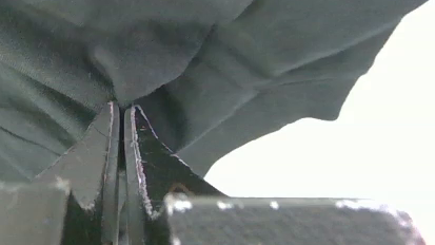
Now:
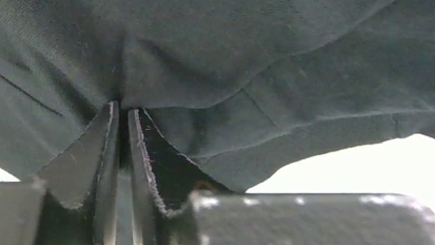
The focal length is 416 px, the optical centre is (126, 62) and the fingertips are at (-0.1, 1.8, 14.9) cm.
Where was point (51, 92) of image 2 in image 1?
[19, 120]
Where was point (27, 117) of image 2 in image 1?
[2, 147]
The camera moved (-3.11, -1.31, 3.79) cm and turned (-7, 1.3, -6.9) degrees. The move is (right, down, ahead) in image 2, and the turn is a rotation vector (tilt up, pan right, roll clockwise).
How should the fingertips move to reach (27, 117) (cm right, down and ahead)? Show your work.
In image 1: (2, 147)
Lens distortion: small
With the camera's turn undone = (2, 147) rotated by (7, -1.3, 6.9) degrees = (-13, 80)
Parallax in x = -13 - 27 = -40 px
Pixels from centre = -13 - 126 = -139 px
Depth = (focal length * move right - pixels from centre * move ahead) / parallax = (416 * (-3.11) - (-139) * 3.79) / (-40) = (-1293.76 - (-526.81)) / (-40) = -766.95 / (-40) = 19.2 cm
Right of the camera = (x - centre x) * depth / focal length = (27 - 126) * 19.2 / 416 = -4.6 cm
Down from the camera = (y - centre y) * depth / focal length = (117 - 62) * 19.2 / 416 = 2.5 cm
Offset = (right, down, depth) - fingertips = (-4.6, 2.5, 19.2) - (-0.1, 1.8, 14.9) = (-4.5, 0.7, 4.3) cm
Would the fingertips close on that exact spot? no
